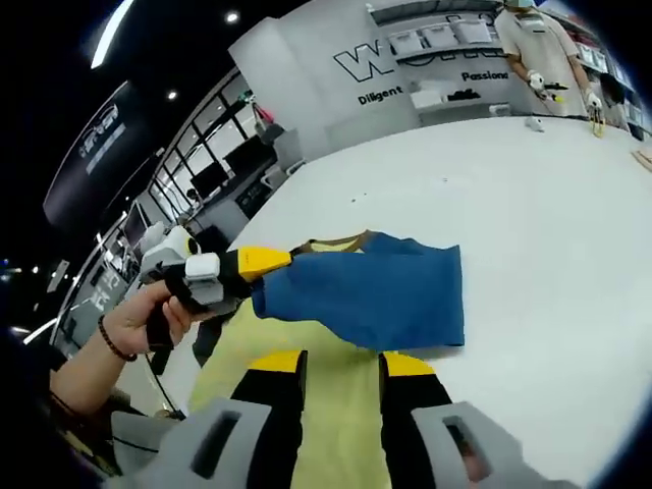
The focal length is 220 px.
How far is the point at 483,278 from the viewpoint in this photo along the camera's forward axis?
226 millimetres

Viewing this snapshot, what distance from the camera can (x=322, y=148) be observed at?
7.983 ft

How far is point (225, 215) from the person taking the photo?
210.3cm

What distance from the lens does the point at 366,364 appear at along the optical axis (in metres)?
0.218

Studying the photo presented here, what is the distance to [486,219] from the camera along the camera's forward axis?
0.288m

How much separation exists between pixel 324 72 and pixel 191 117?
298.4cm

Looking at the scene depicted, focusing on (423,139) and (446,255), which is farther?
(423,139)

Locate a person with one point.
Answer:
[535, 46]

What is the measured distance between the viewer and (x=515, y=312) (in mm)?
174

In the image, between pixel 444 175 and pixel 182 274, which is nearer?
pixel 182 274

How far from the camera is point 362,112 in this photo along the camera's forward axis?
2.152 meters

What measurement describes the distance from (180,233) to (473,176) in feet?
1.753

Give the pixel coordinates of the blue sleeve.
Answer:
[377,290]

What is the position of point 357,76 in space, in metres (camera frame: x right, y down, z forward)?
(0.209, -2.047, 1.834)

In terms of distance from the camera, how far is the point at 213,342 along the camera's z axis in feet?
1.158

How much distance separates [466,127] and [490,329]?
81.2cm

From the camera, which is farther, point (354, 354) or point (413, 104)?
point (413, 104)

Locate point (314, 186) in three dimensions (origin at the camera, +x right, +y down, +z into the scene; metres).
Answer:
(-0.088, -0.246, 0.745)

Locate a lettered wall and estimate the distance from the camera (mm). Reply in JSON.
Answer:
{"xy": [408, 82], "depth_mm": 1537}

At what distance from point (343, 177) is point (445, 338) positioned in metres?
0.612
